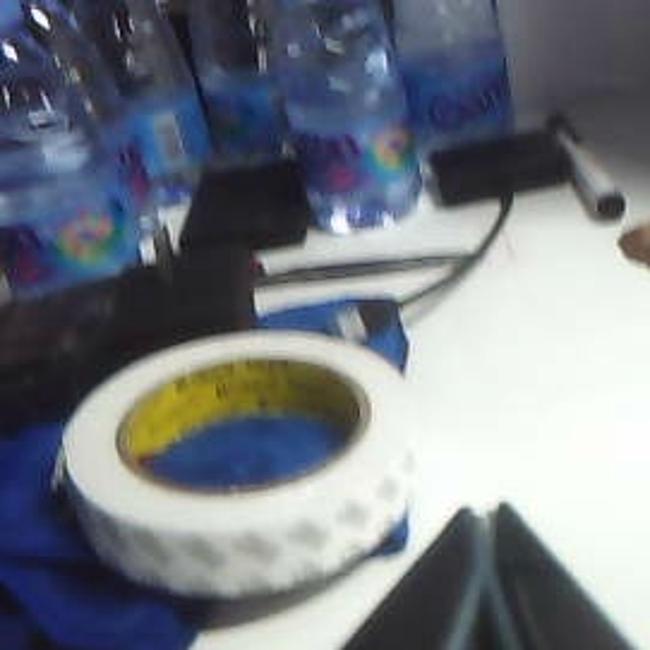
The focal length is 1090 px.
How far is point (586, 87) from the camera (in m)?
0.766
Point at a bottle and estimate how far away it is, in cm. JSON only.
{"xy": [41, 173], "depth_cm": 54.2}
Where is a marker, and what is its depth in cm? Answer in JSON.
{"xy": [596, 190], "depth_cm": 58.3}
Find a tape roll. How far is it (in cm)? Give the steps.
Location: (250, 533)
Opposite edges: (70, 493), (408, 437)
Size in pixels = sqrt((408 - 70)**2 + (493 - 437)**2) = 343 px
True size ~ 11.1 cm
Depth = focal length * true size / size in pixels = 1090 * 11.1 / 343 = 35.3 cm
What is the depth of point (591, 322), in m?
0.486
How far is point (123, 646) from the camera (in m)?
0.343
